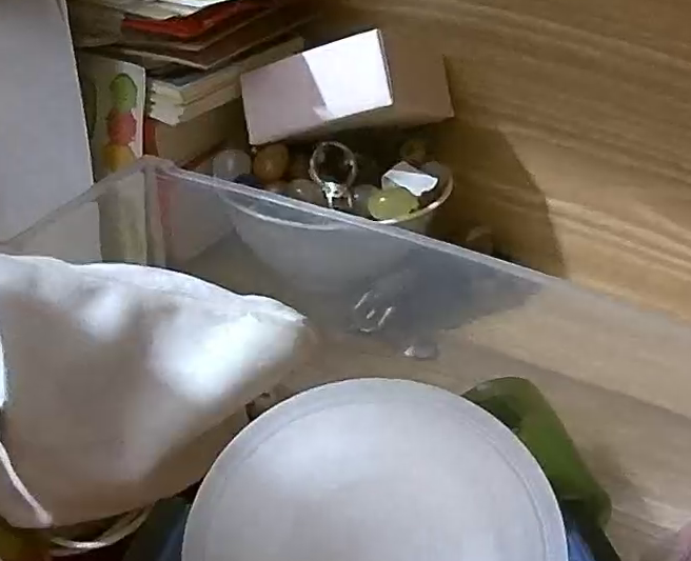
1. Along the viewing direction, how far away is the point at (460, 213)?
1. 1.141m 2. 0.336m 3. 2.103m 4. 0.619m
2.
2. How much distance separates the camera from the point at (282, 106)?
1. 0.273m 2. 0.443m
1.
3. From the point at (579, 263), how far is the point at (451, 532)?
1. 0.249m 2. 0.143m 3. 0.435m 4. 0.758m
1.
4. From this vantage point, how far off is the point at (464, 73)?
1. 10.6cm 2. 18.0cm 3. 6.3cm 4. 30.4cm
4.
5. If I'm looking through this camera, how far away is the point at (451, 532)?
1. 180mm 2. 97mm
2.
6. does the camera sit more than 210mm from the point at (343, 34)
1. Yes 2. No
1.
